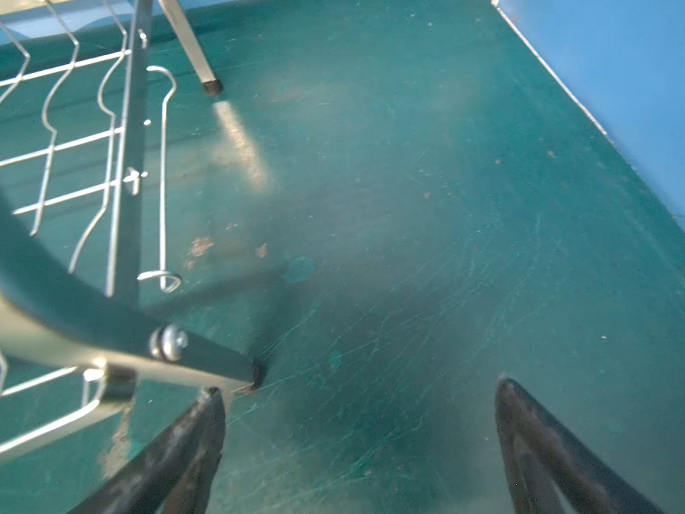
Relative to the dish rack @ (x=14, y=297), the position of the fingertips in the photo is lower.
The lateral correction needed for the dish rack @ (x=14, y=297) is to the left.
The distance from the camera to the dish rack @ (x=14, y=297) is 5 centimetres.
